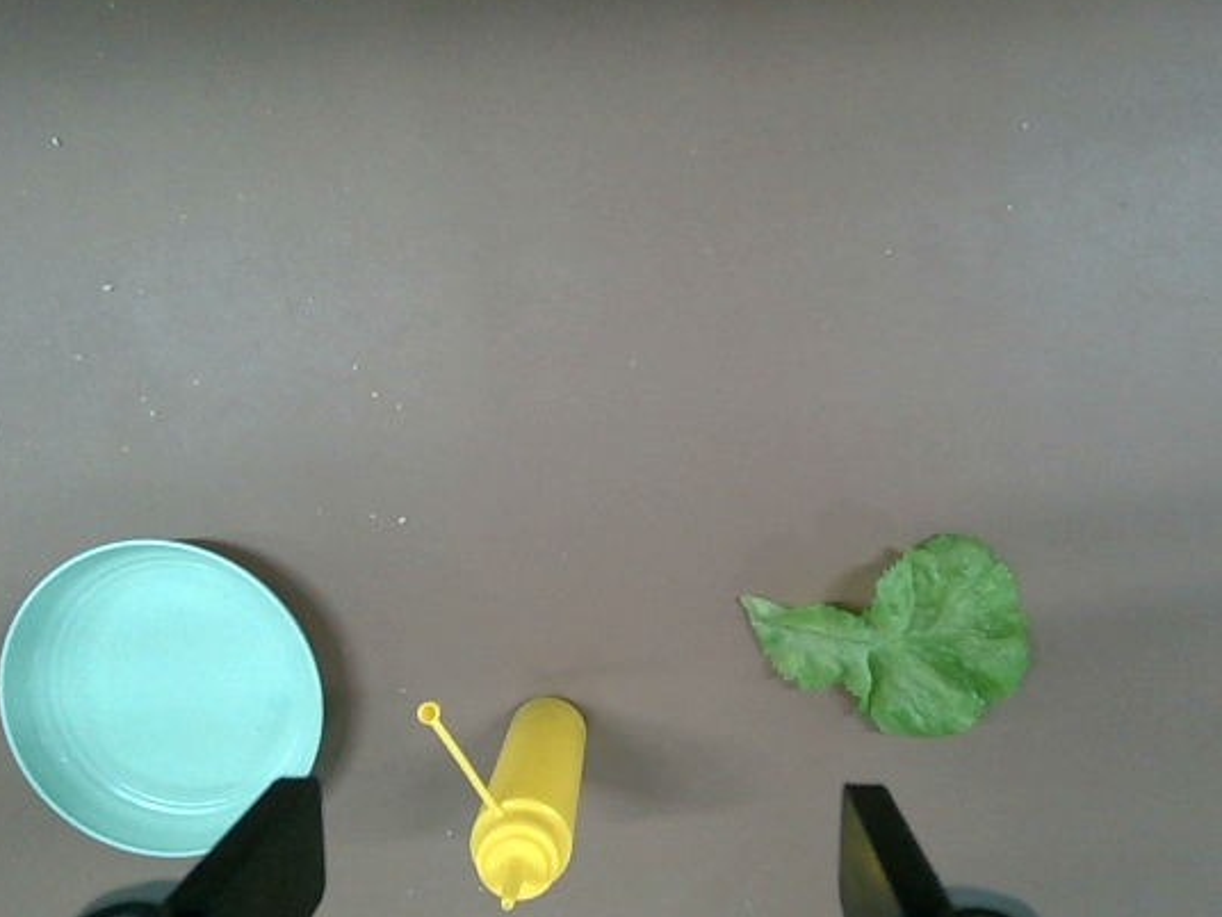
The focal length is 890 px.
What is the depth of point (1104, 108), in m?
0.493
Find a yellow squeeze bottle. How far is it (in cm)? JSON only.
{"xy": [523, 826], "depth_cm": 39.9}
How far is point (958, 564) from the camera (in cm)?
51.9
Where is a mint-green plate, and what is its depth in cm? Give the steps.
Position in the image: (158, 678)
Edges: (32, 785), (277, 598)
Span in the image = sqrt((277 - 32)^2 + (785 - 598)^2) = 308 px
True span: about 19.3 cm
Distance from the camera = focal length * true span / span in the image = 890 * 19.3 / 308 = 55.8 cm
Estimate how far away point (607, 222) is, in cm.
50.9
